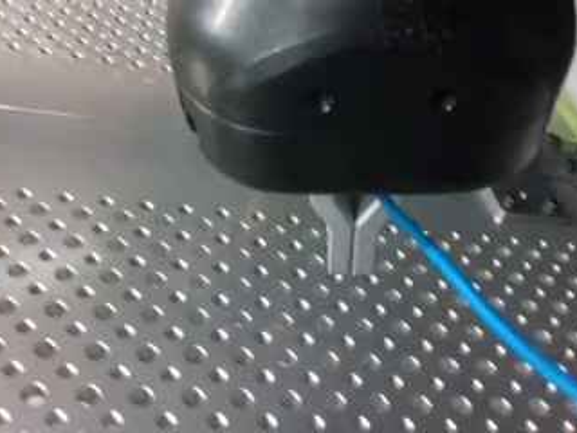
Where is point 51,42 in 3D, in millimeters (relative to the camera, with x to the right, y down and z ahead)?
(-164, -120, 392)

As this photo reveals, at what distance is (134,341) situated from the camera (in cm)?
23.8

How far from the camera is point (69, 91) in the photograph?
35.7cm

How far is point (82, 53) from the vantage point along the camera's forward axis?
39.0cm

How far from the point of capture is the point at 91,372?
0.736 ft

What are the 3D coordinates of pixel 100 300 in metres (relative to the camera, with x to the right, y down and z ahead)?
(-0.085, 0.038, 0.250)

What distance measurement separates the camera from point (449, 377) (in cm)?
25.4

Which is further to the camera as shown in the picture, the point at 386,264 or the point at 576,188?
the point at 576,188

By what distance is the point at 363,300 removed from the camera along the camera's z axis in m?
0.278

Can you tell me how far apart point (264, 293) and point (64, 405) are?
99 mm

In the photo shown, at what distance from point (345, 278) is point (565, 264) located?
5.73 inches

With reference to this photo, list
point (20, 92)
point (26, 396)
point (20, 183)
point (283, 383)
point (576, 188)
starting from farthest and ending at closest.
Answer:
point (576, 188), point (20, 92), point (20, 183), point (283, 383), point (26, 396)

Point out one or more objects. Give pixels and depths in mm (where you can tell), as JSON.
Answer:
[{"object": "table", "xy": [105, 298], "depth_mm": 251}, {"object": "blue cable", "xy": [484, 316]}]

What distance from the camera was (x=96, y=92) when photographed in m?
0.361

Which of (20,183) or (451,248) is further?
(451,248)

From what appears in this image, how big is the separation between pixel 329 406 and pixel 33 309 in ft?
0.440

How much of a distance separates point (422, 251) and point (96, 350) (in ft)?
0.591

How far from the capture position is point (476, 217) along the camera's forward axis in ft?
1.133
